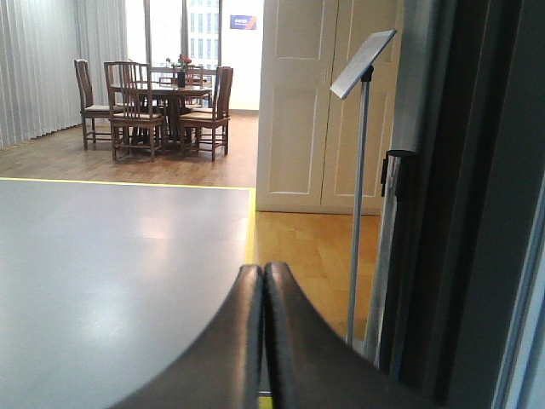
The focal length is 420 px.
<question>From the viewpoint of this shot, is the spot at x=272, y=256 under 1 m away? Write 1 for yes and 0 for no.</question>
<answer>0</answer>
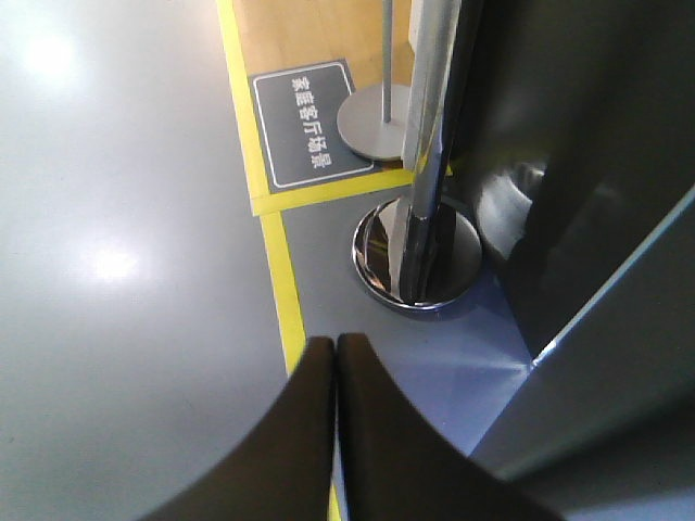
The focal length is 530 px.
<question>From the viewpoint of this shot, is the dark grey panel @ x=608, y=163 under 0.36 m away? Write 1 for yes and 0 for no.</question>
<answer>0</answer>
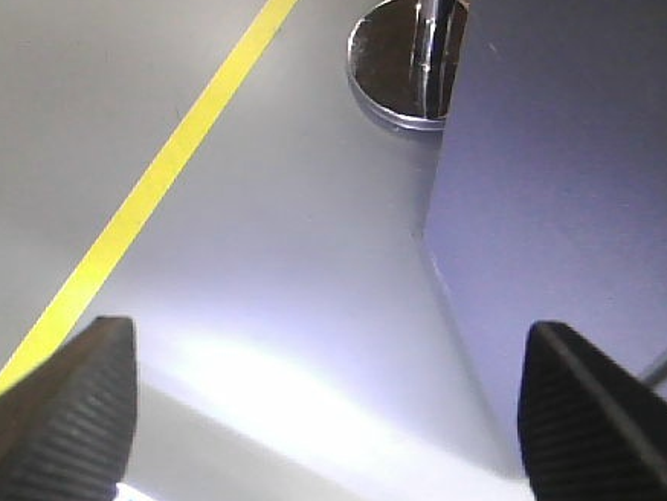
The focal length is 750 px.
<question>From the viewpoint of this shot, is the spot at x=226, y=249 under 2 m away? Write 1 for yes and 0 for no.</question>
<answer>1</answer>
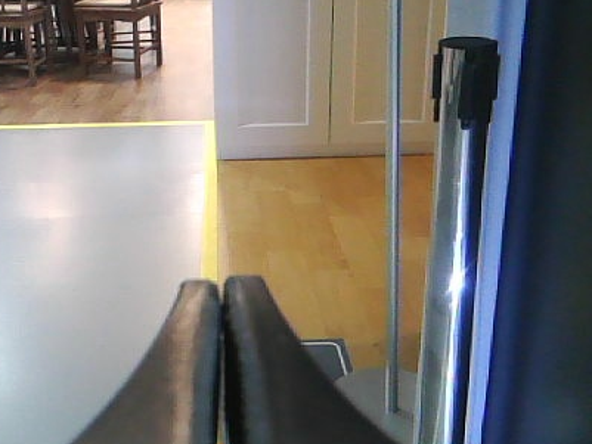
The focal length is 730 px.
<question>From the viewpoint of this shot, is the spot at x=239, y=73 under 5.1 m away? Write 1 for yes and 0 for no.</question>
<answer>1</answer>
